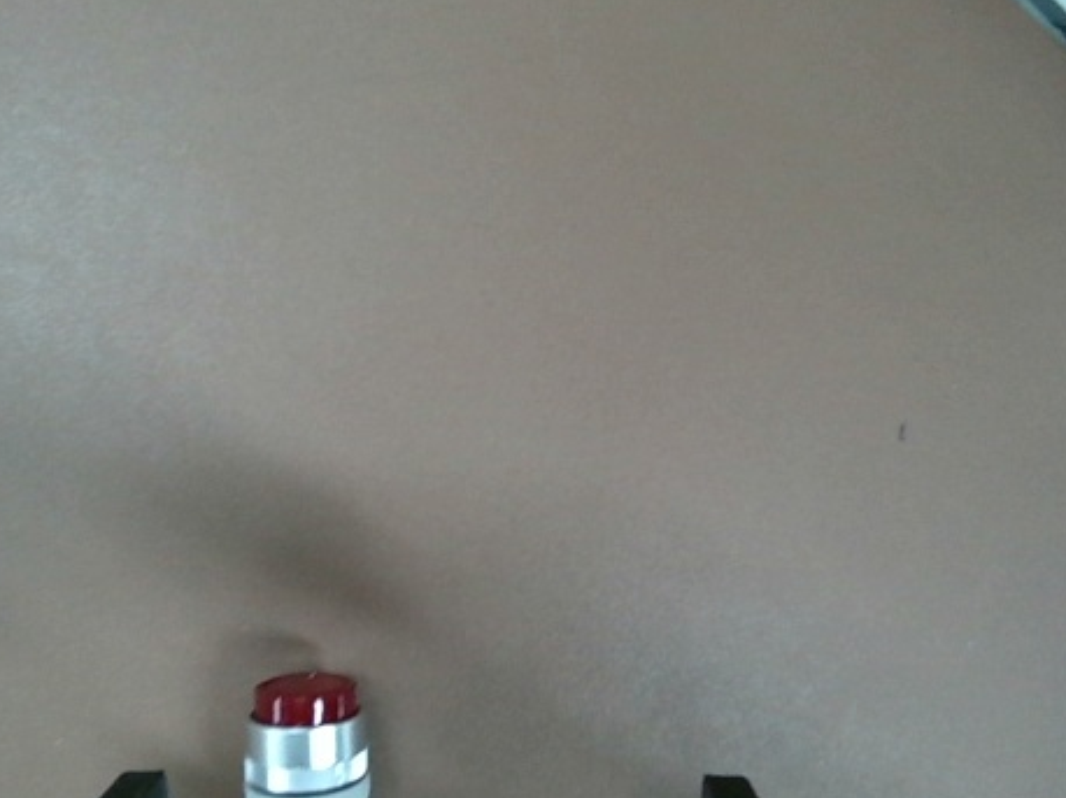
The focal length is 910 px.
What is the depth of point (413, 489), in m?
0.225
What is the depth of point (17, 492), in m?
0.207
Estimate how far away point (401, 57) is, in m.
0.216
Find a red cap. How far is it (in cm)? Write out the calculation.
Pixel: (301, 696)
Edge pixels: (255, 705), (357, 694)
Apparent span = √((357 - 255)² + (705 - 694)²) = 103 px
Real span ≈ 2.3 cm
Depth = focal length · real span / apparent span = 910 · 2.3 / 103 = 20.3 cm
